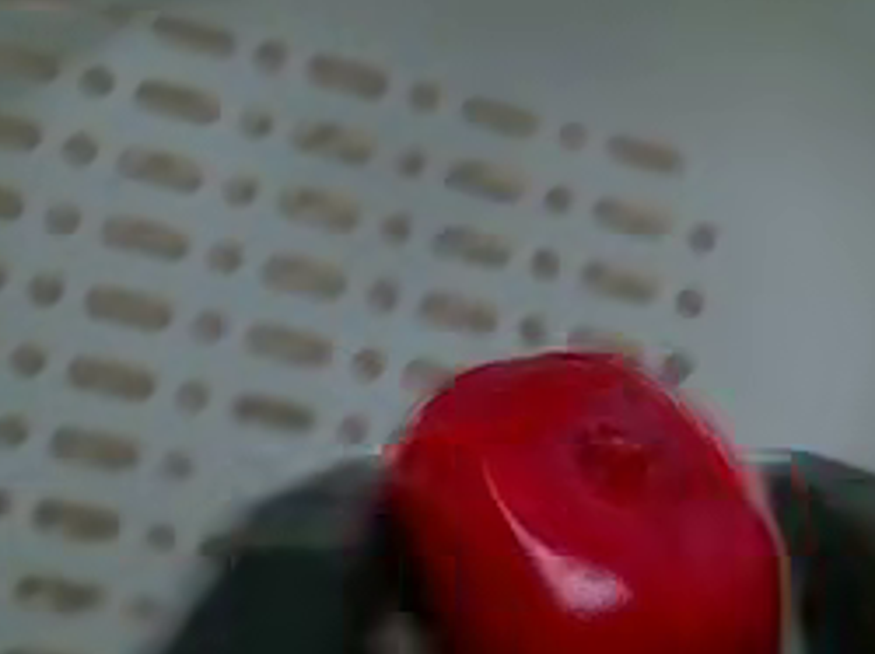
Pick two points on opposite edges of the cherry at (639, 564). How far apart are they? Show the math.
Actual size ≈ 2.3 cm
Edges: (419, 615), (774, 534)
Size in the image = √((774 - 419)² + (615 - 534)²) = 364 px
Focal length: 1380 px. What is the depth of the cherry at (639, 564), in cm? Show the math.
Depth = focal length · actual size / size in the image = 1380 · 2.3 / 364 = 8.7 cm
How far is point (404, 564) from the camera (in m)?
0.091
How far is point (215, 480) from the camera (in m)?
0.152
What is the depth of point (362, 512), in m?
0.087
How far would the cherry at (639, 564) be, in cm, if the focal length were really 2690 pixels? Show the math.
Depth = focal length · actual size / size in the image = 2690 · 2.3 / 364 = 17.0 cm
